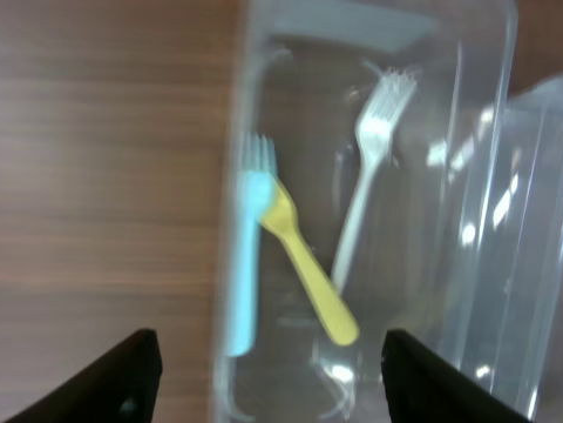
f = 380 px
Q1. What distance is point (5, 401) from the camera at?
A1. 25.7 centimetres

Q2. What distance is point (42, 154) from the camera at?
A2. 24.0 centimetres

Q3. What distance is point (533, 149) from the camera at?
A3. 30.9 centimetres

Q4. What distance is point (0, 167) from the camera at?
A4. 23.6 centimetres

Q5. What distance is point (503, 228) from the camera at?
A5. 31.4 centimetres

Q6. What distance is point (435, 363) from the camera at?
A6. 7.3 centimetres

